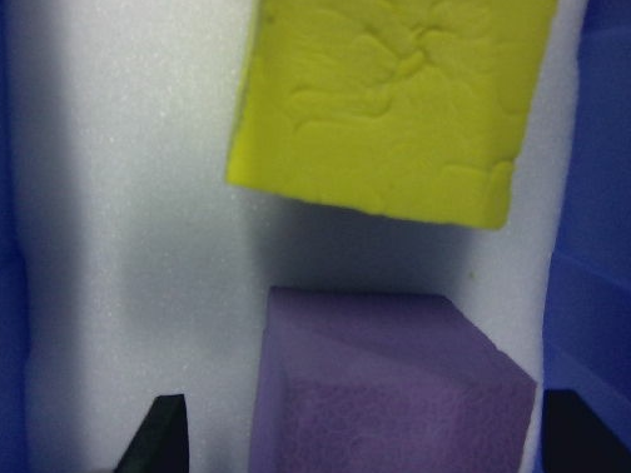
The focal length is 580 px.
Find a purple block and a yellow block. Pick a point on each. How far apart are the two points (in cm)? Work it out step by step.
Purple block: at (393, 399), depth ~ 13.0 cm
Yellow block: at (393, 61), depth ~ 11.9 cm
Offset in the image plane ~ 7.3 cm
Depth offset = 13.0 - 11.9 = 1.1 cm
Straight-line distance = sqrt(offset in the image plane**2 + depth offset**2) = sqrt(7.3**2 + 1.1**2) = 7.4 cm
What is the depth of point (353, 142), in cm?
12.1
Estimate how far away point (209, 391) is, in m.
0.189
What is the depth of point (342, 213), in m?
0.186
